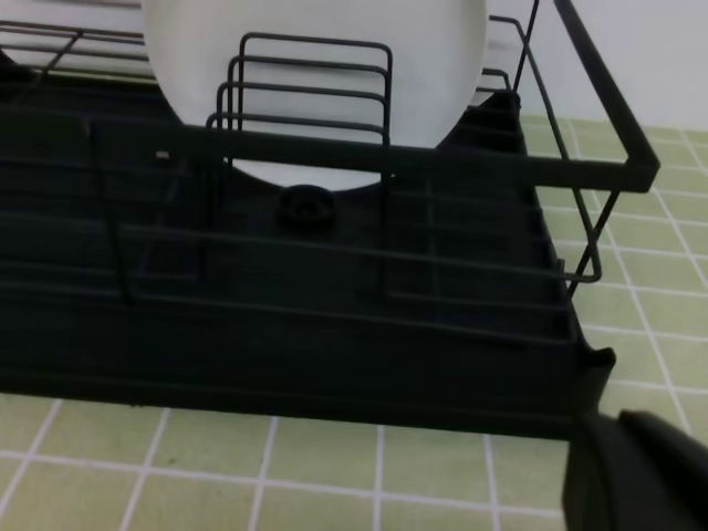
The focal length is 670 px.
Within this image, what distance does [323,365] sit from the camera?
0.344 meters

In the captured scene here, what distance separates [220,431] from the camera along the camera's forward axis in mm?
319

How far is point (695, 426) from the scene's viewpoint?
358mm

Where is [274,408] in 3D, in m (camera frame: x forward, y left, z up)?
(0.329, 0.033, -0.060)

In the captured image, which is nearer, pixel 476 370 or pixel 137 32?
pixel 476 370

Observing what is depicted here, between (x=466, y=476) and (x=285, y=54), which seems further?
(x=285, y=54)

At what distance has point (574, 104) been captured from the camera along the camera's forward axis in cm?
64.2

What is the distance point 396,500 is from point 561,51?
466 millimetres

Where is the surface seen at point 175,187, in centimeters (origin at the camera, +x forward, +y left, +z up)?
(45.7, 11.3, 6.6)

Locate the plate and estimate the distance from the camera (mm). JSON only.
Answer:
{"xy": [315, 18], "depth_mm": 462}

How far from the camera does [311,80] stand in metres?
0.480

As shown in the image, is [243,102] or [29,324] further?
[243,102]

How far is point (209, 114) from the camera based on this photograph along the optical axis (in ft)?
1.565

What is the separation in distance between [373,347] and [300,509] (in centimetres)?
9.8

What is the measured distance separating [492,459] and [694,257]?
256 mm

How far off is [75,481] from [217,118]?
26.1 centimetres

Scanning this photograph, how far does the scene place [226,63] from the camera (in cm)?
47.2

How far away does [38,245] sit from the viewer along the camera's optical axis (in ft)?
1.324
